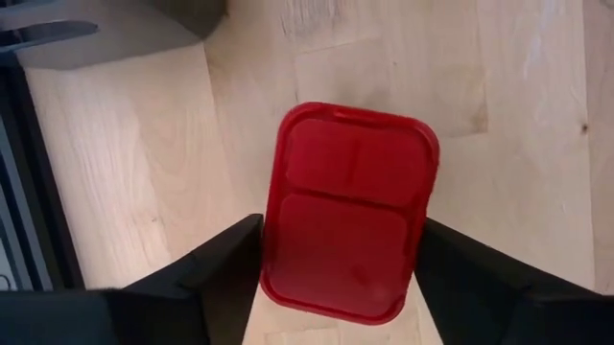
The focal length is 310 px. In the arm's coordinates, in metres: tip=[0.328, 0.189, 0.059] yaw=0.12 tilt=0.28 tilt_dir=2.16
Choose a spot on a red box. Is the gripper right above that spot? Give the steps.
Red box: at (347, 211)
Spot straight below the gripper: (338, 229)
Gap right in the picture ≈ 0.004 m
Gap up in the picture ≈ 0.011 m
Picture right, in the arm's axes = (cos(yaw), sin(yaw)) = (cos(0.12), sin(0.12)) = (0.993, 0.120)
Picture up, in the arm's axes = (-sin(yaw), cos(yaw)) = (-0.120, 0.993)
Move = gap right * picture right + gap up * picture up = 0.004 * (0.993, 0.120) + 0.011 * (-0.120, 0.993) = (0.003, 0.011) m
New position = tip + move = (0.328, 0.189) + (0.003, 0.011) = (0.331, 0.200) m
Length of the move = sqrt(0.003^2 + 0.011^2) = 0.011 m
Lined up (within 0.02 m)? 0.011 < 0.02, so yes
